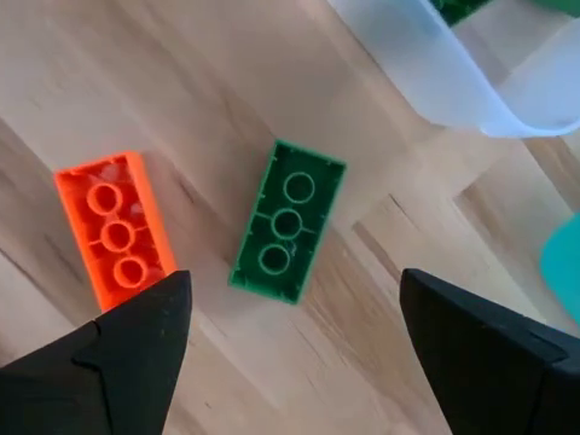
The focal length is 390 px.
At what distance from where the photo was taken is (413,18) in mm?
128

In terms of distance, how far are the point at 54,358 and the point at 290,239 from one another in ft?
0.38

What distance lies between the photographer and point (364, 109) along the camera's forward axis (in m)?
0.19

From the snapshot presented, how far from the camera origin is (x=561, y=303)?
21.1cm

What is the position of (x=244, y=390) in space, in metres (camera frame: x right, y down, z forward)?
(-0.023, 0.088, 0.196)

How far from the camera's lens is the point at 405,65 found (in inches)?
6.49

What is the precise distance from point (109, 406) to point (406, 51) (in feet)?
0.49

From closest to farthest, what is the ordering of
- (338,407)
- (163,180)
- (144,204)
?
1. (144,204)
2. (163,180)
3. (338,407)

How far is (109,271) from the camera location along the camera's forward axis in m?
0.16

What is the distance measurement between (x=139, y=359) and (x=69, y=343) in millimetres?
13

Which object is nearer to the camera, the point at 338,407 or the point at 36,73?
the point at 36,73

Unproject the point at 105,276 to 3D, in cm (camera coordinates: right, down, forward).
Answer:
(-7.9, 2.5, 16.1)

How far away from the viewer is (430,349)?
0.09 m

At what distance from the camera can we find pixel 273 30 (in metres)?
0.18

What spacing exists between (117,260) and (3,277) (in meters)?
0.06

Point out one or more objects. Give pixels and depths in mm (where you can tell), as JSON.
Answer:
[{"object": "green block", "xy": [288, 222], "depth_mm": 167}, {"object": "red block", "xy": [115, 236], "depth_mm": 159}, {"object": "clear bin", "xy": [474, 73]}]

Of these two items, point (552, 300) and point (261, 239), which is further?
point (552, 300)

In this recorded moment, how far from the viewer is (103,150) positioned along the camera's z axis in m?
0.17
